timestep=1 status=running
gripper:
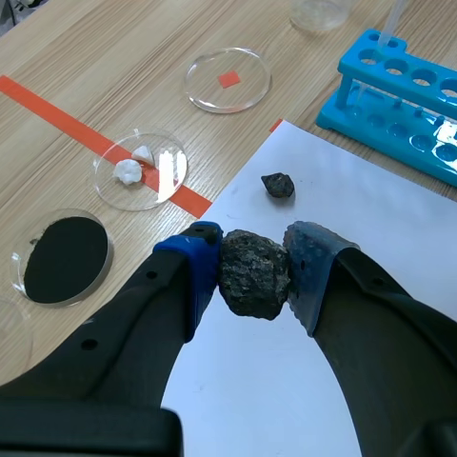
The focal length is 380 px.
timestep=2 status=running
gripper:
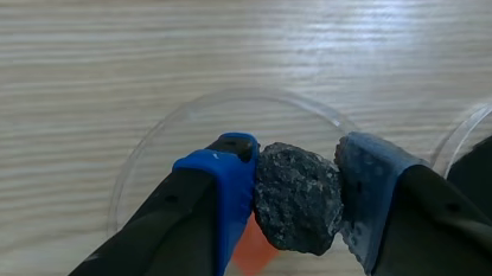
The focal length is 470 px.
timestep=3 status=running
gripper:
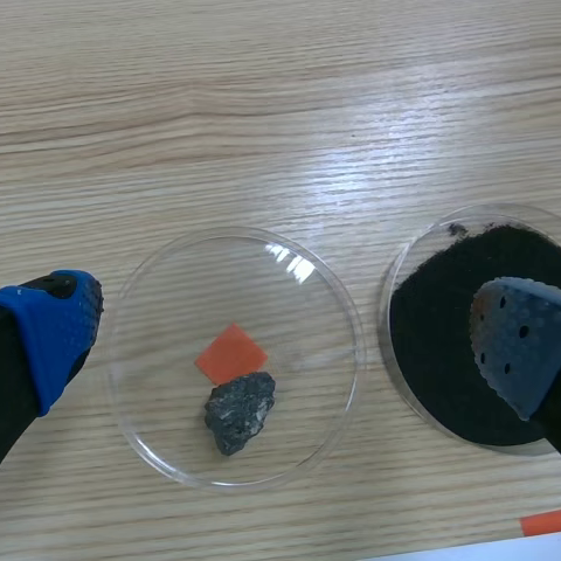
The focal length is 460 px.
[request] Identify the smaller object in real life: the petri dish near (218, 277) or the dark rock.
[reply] The dark rock.
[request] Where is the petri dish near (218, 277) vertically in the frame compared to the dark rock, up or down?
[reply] Up.
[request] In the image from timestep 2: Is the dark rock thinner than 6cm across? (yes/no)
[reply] Yes.
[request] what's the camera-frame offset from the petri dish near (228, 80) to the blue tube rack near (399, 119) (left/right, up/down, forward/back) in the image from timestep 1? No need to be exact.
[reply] Right 15cm, down 6cm, back 6cm.
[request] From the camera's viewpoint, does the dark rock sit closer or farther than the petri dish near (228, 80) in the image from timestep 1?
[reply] Closer.
